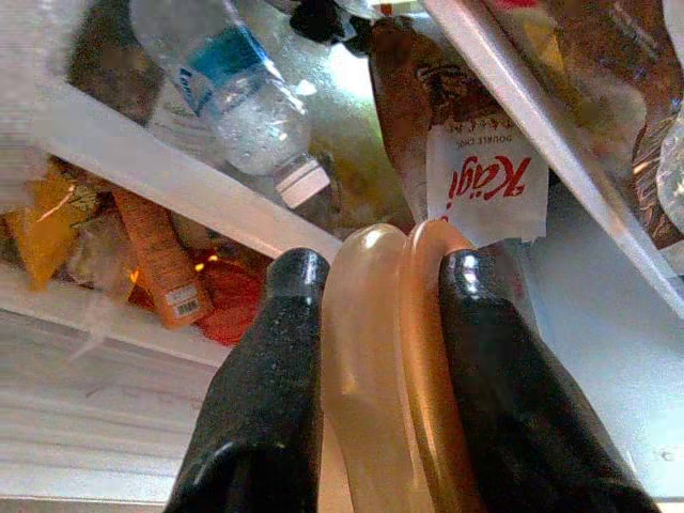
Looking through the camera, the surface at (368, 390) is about 7.2 cm away.
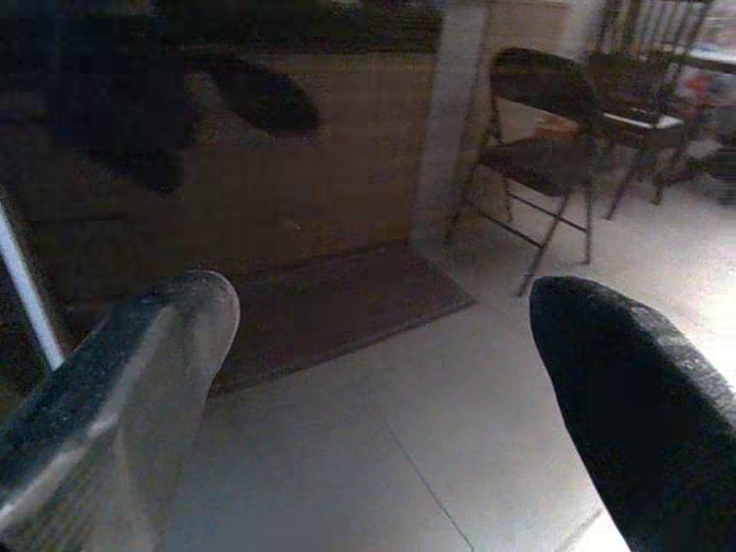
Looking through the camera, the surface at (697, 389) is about 6.1 cm away.
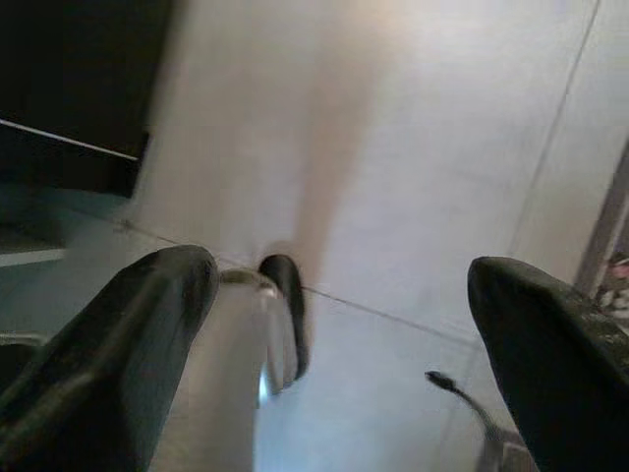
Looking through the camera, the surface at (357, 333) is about 61.9 cm away.
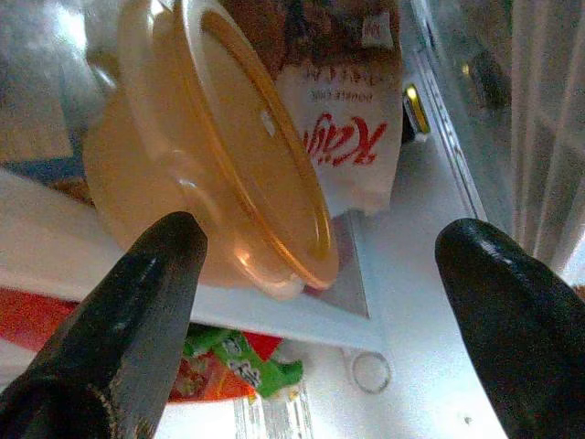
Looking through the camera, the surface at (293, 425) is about 46.8 cm away.
